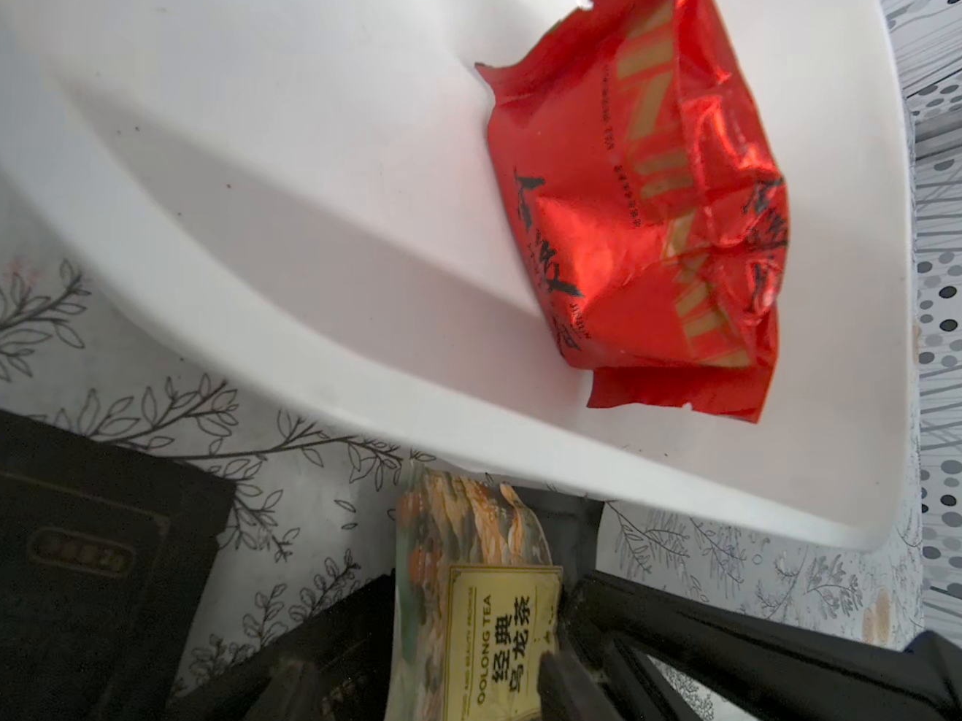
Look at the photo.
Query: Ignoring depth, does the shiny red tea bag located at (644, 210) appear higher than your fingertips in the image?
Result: Yes.
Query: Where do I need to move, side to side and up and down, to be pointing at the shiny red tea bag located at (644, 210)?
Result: Right: 5.0 cm and up: 7.4 cm.
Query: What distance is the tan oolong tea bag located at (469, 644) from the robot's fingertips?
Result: 2.4 cm.
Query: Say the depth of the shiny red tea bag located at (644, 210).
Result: 11.0 cm.
